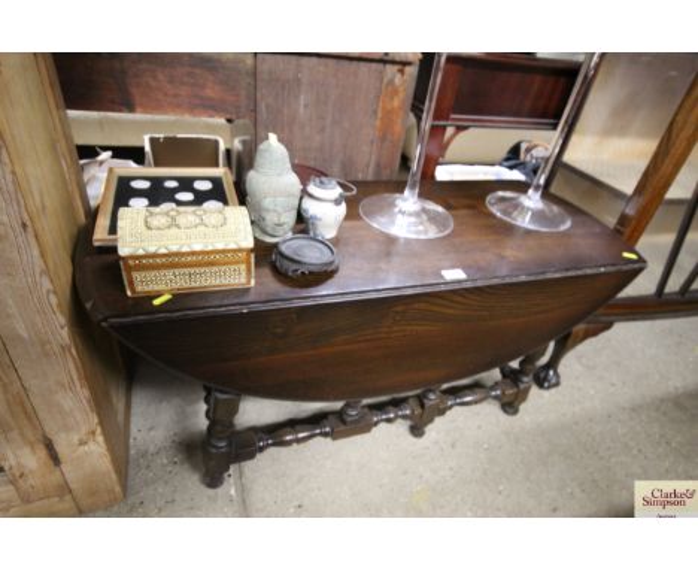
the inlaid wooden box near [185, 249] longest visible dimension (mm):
232
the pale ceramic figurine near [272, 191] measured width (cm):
10.2
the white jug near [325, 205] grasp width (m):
0.091
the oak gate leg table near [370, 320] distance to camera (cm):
107.0
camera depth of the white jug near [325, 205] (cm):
109.9
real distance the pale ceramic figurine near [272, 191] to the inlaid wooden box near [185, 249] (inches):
8.7
